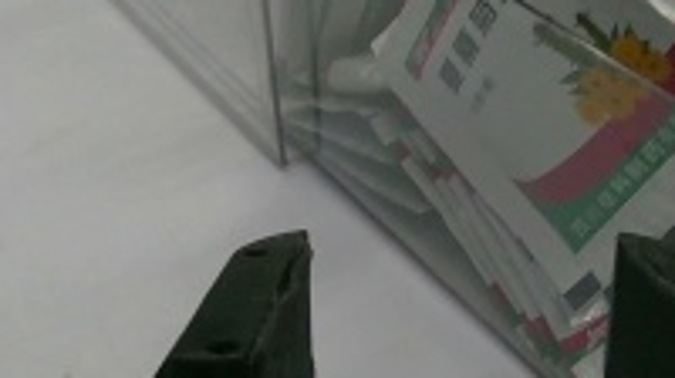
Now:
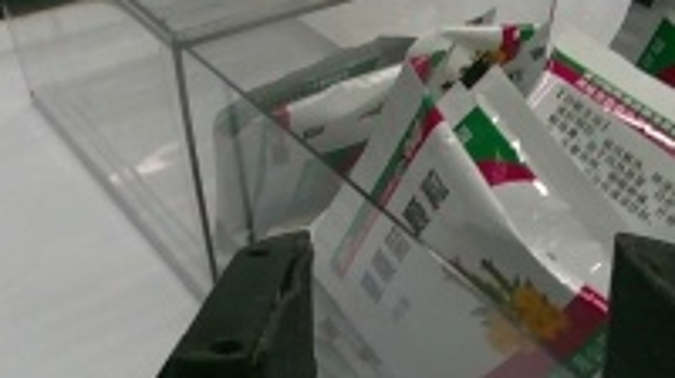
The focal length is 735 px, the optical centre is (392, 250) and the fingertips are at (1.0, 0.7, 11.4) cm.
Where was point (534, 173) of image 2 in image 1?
out of view
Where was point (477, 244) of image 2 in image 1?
out of view
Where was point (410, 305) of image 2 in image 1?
[493, 87]
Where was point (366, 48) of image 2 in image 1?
out of view
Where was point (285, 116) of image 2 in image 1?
out of view
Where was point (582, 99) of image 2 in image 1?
out of view
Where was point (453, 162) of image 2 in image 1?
out of view
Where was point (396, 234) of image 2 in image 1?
[482, 5]
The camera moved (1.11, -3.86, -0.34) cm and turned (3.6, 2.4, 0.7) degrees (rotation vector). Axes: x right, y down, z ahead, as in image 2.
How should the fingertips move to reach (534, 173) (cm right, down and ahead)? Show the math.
Match in image 1: out of view, so can't triangulate
Depth ≈ 17.3 cm
Right of the camera = (x − centre x) × depth / focal length = (534 − 392) × 17.3 / 735 = 3.3 cm
Down from the camera = (y − centre y) × depth / focal length = (173 − 250) × 17.3 / 735 = -1.8 cm
From the fingertips = (right, down, depth) − fingertips = (3.3, -1.8, 17.3) − (1.0, 0.7, 11.4) = (2.3, -2.5, 5.9) cm
Between the fingers? no
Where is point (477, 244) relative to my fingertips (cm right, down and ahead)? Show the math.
Match in image 1: out of view, so can't triangulate
Depth ≈ 14.8 cm
Right of the camera = (x − centre x) × depth / focal length = (477 − 392) × 14.8 / 735 = 1.7 cm
Down from the camera = (y − centre y) × depth / focal length = (244 − 250) × 14.8 / 735 = -0.1 cm
From the fingertips = (right, down, depth) − fingertips = (1.7, -0.1, 14.8) − (1.0, 0.7, 11.4) = (0.7, -0.8, 3.4) cm
Between the fingers? no
